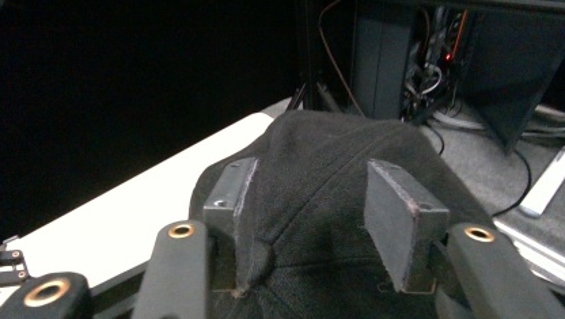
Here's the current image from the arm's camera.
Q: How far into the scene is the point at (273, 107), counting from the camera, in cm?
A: 153.5 cm
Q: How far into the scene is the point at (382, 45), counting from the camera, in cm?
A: 123.4 cm
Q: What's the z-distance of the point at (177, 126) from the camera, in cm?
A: 122.0 cm
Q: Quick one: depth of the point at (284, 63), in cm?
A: 142.4 cm
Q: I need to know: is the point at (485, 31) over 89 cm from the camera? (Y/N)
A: Y
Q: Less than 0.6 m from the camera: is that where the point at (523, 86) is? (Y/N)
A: N
